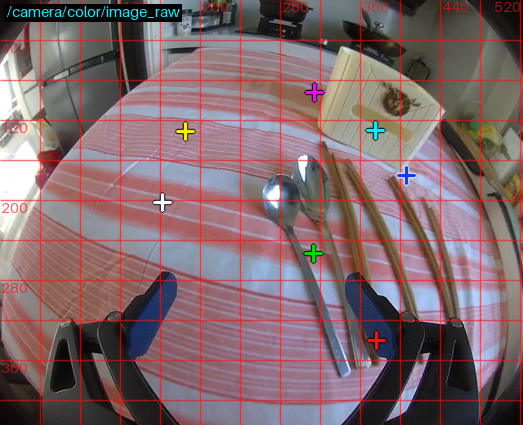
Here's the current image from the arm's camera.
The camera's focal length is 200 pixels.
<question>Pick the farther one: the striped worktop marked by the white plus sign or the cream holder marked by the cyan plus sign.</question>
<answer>cream holder</answer>
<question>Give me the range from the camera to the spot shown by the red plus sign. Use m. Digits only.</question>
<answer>0.066</answer>
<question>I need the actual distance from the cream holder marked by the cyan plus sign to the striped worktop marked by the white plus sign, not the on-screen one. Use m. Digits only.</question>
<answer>0.269</answer>
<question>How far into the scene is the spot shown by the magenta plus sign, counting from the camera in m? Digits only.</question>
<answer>0.342</answer>
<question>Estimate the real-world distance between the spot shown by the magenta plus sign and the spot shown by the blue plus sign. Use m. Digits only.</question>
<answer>0.240</answer>
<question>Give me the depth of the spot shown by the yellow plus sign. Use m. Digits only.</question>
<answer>0.223</answer>
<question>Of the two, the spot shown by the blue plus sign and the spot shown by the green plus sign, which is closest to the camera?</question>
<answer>spot shown by the green plus sign</answer>
